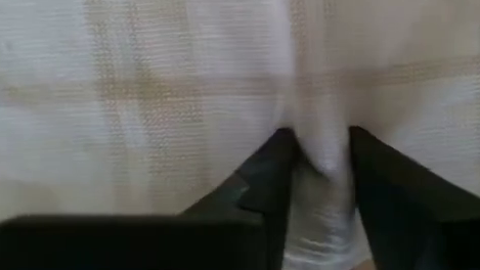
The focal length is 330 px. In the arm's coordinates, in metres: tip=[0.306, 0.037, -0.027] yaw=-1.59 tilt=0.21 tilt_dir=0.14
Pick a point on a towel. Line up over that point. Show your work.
Towel: at (319, 163)
Where the gripper would land: (319, 148)
Gap right in the picture ≈ -0.001 m
Gap up in the picture ≈ -0.002 m
Picture right, in the arm's axes = (cos(yaw), sin(yaw)) = (cos(-1.59), sin(-1.59)) = (-0.019, -1.000)
Picture up, in the arm's axes = (-sin(yaw), cos(yaw)) = (1.000, -0.019)
Move = gap right × picture right + gap up × picture up = -0.001 × (-0.019, -1.000) + (-0.002) × (1.000, -0.019) = (-0.002, 0.001) m
New position = tip + move = (0.306, 0.037) + (-0.002, 0.001) = (0.304, 0.038) m
Distance to move = √((-0.002)² + 0.001²) = 0.002 m
Lined up already (within 0.02 m)? 0.002 < 0.02, so yes
